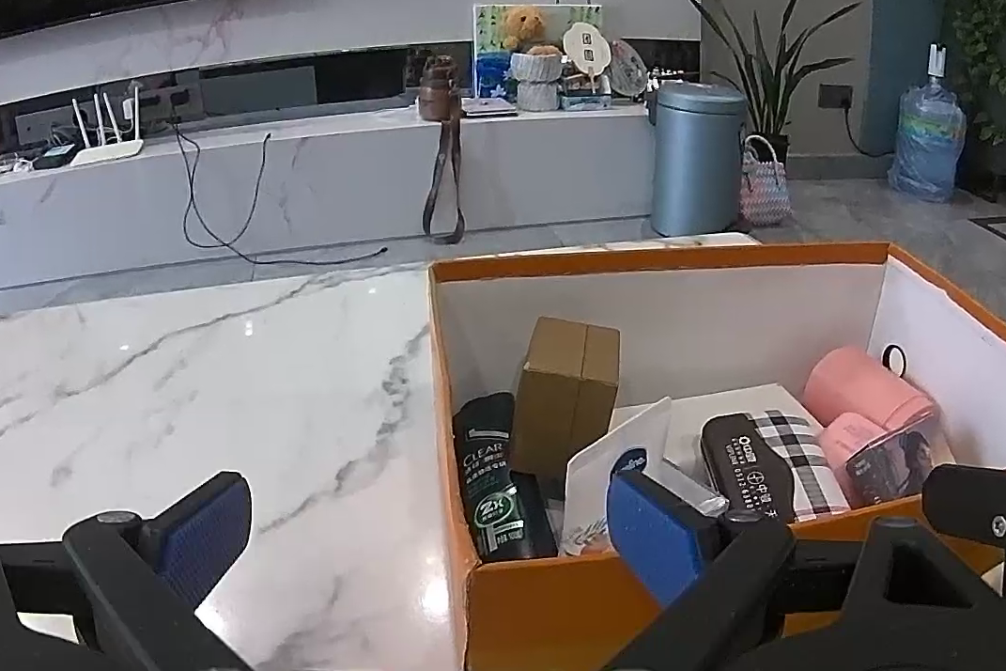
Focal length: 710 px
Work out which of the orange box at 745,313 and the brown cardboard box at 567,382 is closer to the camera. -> The brown cardboard box.
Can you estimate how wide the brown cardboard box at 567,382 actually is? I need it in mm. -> 43 millimetres.
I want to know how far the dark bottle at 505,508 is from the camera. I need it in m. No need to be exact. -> 0.31 metres.
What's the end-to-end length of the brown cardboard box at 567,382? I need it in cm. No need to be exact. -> 8 centimetres.
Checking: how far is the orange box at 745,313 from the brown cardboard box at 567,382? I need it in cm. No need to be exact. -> 15 centimetres.
